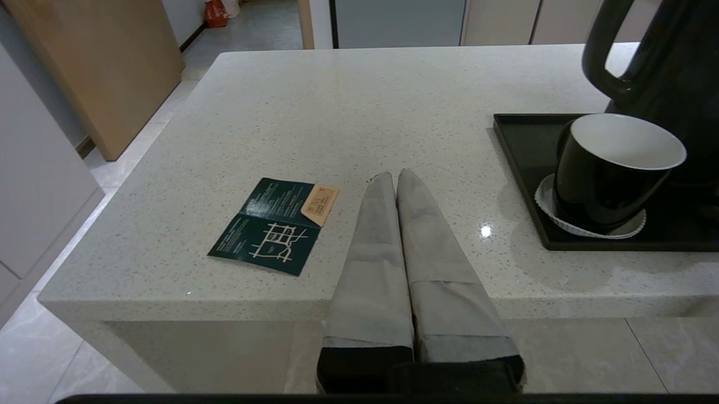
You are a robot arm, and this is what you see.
From the viewpoint, the surface at <361, 144> is farther than the surface at <146, 256> by approximately 0.139m.
The depth of the surface at <231, 212> is 0.405m.
Comparing the surface at <485, 217> with the surface at <114, 101>, the object at greater depth is the surface at <114, 101>.
Measured from the camera, the surface at <122, 361> is 0.416m away.
The camera's distance to the surface at <153, 235> comes out to 0.383m.
